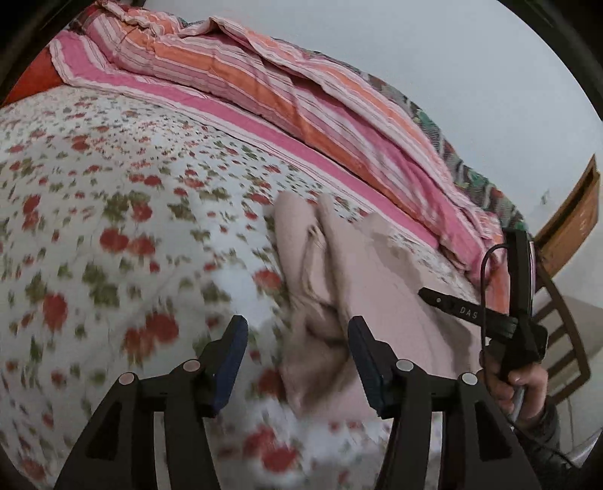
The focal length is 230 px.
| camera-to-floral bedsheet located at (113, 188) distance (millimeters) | 132 |
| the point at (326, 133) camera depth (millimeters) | 392 |
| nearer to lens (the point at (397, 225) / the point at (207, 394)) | point at (207, 394) |
